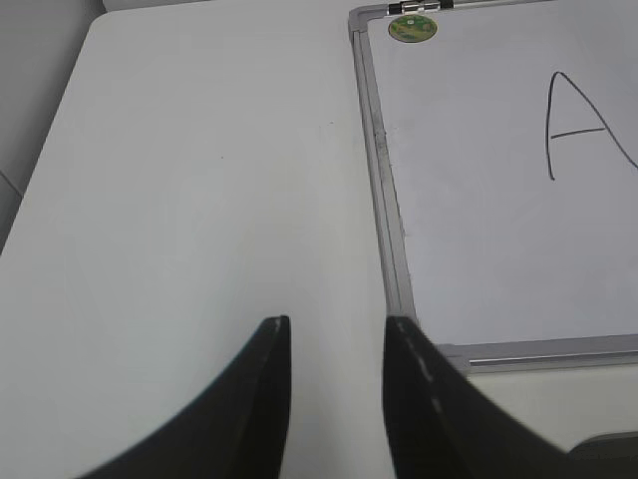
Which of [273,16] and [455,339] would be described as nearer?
[455,339]

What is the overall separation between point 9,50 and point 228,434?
0.580 meters

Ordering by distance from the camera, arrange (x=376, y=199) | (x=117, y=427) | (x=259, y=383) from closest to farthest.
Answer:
(x=259, y=383) < (x=117, y=427) < (x=376, y=199)

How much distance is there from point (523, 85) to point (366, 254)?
10.15 inches

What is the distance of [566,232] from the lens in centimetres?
39.3

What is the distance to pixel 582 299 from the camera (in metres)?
0.357

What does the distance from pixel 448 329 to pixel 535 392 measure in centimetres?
6.7

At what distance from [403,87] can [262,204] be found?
0.664 ft

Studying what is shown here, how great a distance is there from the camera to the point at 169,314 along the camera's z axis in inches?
15.09

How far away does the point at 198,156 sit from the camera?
488mm

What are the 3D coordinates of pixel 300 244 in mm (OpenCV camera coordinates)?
(-16, 18, 412)

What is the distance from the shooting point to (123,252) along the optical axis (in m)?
0.423

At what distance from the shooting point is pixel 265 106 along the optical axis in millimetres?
525

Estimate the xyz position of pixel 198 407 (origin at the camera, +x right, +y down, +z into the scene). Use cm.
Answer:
(-1.9, 3.0, 7.9)

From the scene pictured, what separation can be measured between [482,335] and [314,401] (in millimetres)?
127

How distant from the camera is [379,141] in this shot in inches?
18.65

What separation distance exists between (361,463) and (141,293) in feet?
0.699

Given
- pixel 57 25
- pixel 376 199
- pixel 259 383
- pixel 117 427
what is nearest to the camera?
pixel 259 383

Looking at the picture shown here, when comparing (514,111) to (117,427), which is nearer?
(117,427)

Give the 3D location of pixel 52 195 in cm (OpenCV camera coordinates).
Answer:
(-25.5, -2.7, 47.3)

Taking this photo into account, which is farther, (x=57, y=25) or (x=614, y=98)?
(x=57, y=25)

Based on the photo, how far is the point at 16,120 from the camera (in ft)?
1.696

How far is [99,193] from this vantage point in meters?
0.469
